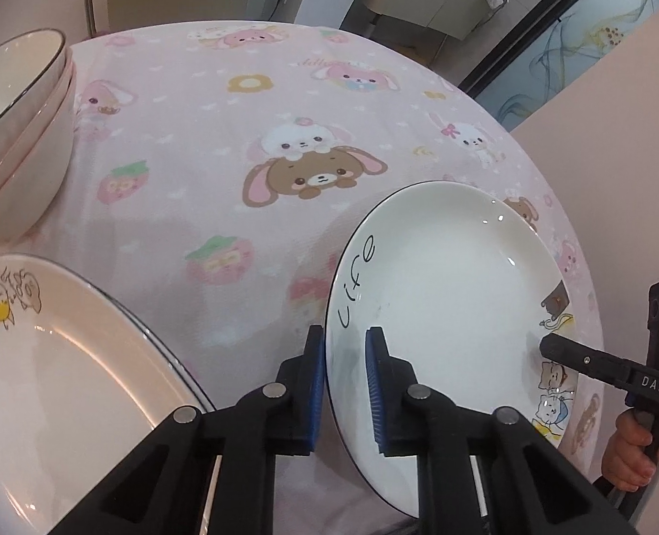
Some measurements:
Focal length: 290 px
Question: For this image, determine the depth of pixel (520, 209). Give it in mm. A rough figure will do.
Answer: 254

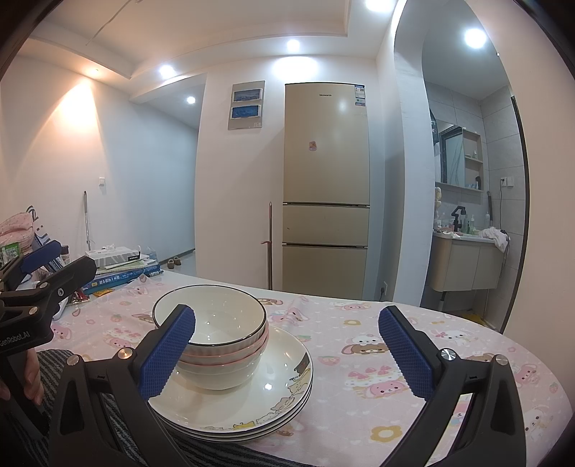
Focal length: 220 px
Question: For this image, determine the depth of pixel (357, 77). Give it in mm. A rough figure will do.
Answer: 1527

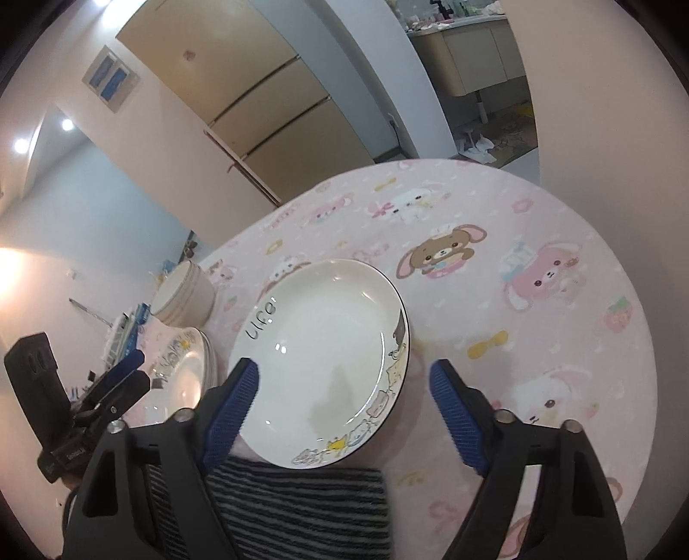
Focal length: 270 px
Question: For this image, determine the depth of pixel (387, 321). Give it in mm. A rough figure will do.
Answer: 229

